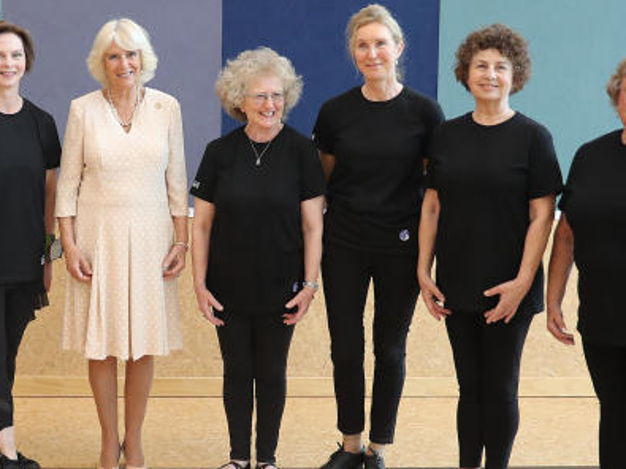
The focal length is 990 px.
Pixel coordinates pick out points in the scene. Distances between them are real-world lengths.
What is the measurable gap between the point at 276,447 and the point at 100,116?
1439 mm

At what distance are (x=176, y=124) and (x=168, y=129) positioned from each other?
4 centimetres

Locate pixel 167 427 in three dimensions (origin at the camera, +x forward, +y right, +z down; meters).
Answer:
(4.42, -0.66, 0.87)

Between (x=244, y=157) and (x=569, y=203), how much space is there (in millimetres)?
1074

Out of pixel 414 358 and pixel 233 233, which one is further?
pixel 414 358

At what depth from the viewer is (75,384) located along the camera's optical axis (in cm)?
487

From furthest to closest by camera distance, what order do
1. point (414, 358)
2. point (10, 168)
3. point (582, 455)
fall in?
point (414, 358) → point (582, 455) → point (10, 168)

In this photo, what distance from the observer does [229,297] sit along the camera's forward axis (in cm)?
351

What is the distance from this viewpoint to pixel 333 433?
14.6 feet

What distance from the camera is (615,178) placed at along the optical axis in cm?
308

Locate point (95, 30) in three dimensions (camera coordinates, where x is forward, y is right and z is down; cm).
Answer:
(474, -106, -100)

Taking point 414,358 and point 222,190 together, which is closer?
point 222,190

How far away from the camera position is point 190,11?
4.82 meters

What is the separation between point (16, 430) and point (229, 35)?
7.06ft

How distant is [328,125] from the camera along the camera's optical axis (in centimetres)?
365

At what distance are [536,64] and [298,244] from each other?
2233 millimetres

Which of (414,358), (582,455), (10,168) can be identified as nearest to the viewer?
(10,168)

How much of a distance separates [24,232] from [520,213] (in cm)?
168

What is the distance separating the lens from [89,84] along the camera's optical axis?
15.7ft

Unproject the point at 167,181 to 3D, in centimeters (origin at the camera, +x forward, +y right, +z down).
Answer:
(352, -53, -19)

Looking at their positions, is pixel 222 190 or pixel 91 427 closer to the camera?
pixel 222 190

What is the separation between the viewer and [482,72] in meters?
3.29

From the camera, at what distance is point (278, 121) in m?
3.50
